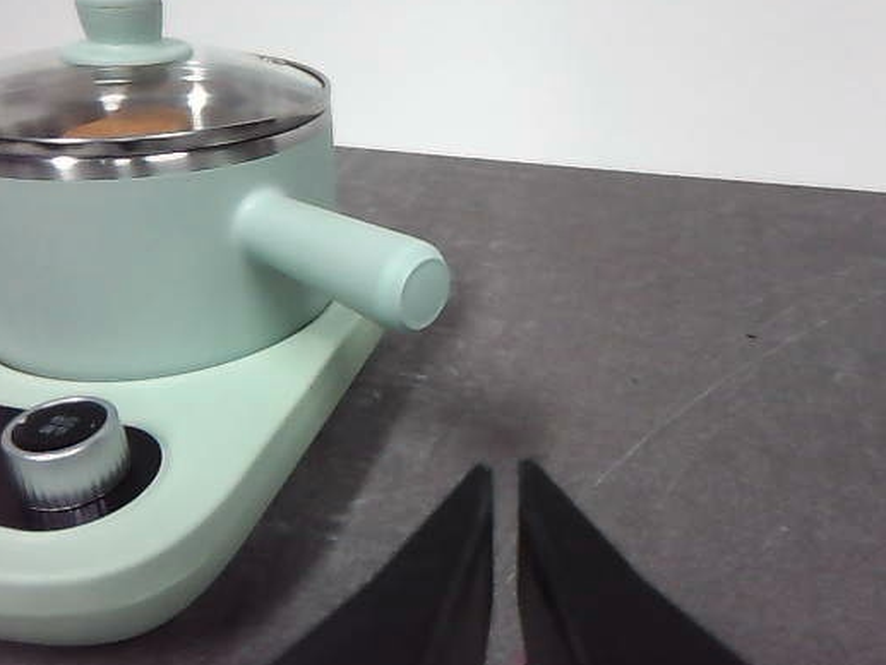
1. What depth does the camera see the handle at?
25.4 cm
2. The handle less wide than 4.5 cm? Return a boolean.
True
3. Range to the steamer?
27.1 cm
